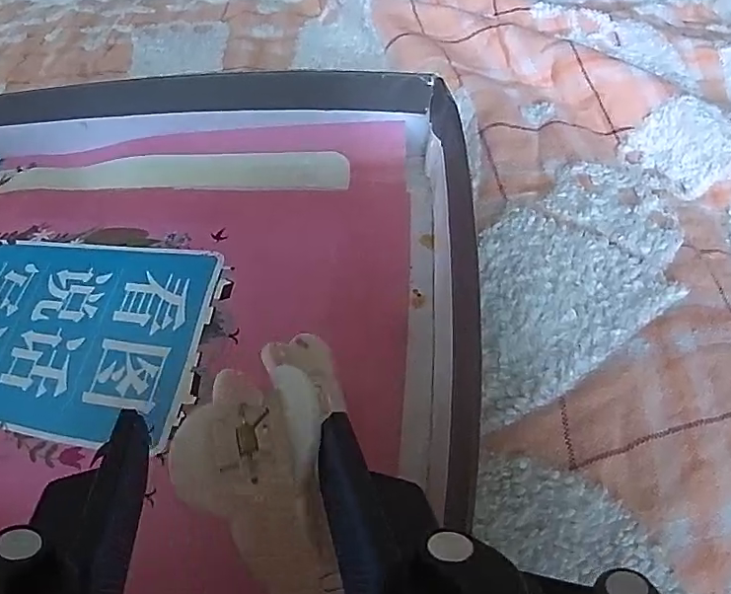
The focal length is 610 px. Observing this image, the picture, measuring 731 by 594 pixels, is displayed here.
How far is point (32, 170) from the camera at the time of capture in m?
0.264

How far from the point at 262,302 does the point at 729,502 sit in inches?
6.42

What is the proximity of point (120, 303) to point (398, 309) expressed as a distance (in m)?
0.097

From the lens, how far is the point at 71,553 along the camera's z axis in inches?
2.82

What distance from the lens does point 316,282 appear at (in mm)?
212

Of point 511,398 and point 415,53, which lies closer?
point 511,398

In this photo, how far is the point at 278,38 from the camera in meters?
0.359

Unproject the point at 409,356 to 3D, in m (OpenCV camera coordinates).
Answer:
(0.014, 0.019, 0.191)

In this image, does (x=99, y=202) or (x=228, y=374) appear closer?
(x=228, y=374)

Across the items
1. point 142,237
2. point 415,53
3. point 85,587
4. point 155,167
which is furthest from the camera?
point 415,53

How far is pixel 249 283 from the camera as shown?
21.0cm

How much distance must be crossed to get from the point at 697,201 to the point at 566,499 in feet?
0.527

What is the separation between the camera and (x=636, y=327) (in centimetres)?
18.7

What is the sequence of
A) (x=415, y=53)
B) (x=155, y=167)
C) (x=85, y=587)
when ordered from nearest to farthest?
1. (x=85, y=587)
2. (x=155, y=167)
3. (x=415, y=53)

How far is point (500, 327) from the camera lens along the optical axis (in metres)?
0.195

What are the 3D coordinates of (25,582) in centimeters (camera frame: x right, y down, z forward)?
(-4.2, 3.8, 6.3)

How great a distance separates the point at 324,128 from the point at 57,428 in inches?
6.53

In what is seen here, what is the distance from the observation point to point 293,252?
22.2 centimetres

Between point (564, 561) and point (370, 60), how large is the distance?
273 mm

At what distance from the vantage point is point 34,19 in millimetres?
437

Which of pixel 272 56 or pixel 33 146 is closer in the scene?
pixel 33 146

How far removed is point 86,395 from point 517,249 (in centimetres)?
15.6

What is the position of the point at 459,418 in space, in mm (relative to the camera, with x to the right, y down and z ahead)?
(22, 28, 137)
